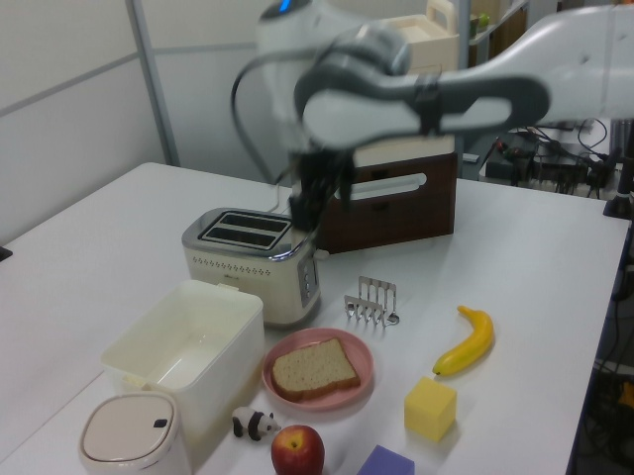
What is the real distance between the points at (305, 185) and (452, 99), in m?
0.295
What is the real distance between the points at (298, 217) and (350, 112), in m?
0.247
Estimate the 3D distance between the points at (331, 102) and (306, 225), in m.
0.256
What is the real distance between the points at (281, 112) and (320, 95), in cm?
15.1
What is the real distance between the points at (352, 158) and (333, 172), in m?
0.087
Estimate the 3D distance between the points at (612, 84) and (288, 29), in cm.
34.2
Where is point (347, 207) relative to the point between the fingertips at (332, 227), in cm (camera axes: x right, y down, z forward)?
2.4, -3.1, 1.9
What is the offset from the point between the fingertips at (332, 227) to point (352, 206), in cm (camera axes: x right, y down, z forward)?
3.1, -3.3, 1.3
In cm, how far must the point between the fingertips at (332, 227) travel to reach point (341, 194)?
5.3
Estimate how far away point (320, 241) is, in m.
0.887
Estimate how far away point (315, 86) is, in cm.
62.1
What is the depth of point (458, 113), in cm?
59.7
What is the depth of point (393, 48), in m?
0.678
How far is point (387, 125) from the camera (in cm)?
62.5
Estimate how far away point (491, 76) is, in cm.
57.9
